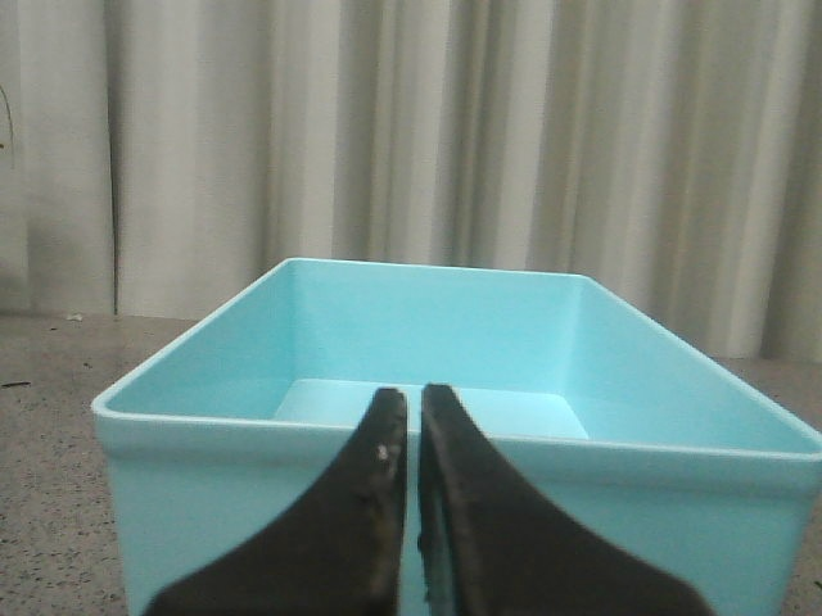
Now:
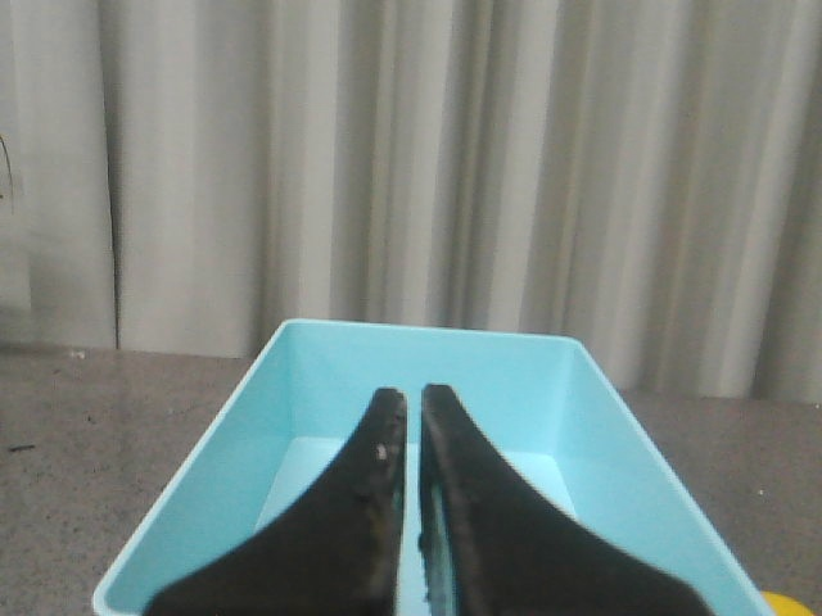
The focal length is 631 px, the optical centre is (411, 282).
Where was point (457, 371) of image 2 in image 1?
[463, 307]
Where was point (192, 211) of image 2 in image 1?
[193, 170]
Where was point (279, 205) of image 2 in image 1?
[281, 169]
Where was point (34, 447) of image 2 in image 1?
[29, 383]
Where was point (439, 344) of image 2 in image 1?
[445, 279]
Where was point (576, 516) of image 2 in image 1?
[587, 440]
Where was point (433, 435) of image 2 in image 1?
on the gripper
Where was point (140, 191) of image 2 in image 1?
[142, 151]
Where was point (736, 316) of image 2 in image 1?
[742, 276]
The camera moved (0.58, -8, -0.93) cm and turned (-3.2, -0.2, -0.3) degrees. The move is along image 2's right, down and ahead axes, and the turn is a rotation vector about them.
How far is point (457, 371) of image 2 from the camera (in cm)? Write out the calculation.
In image 1: (463, 307)
Lens distortion: small
Without the rotation = (463, 307) rotated by (3.2, 0.2, 0.3) degrees = (465, 272)
Disparity in y = 272 − 371 = -99 px
Pixels from centre = 272 − 282 = -10 px
Depth = (focal length × move down − pixels from centre × move ahead) ÷ disparity = (631 × (-8) − (-10) × (-0.93)) ÷ (-99) = (-5048 − 9.3) ÷ (-99) = -5057.3 ÷ (-99) = 51.1 cm
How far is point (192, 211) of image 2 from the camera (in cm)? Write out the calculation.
In image 1: (193, 170)
Lens distortion: small
Without the rotation = (193, 170) rotated by (3.2, 0.2, 0.3) degrees = (194, 132)
Disparity in y = 132 − 211 = -79 px
Pixels from centre = 132 − 282 = -150 px
Depth = (focal length × move down − pixels from centre × move ahead) ÷ disparity = (631 × (-8) − (-150) × (-0.93)) ÷ (-79) = (-5048 − 139.5) ÷ (-79) = -5187.5 ÷ (-79) = 65.7 cm
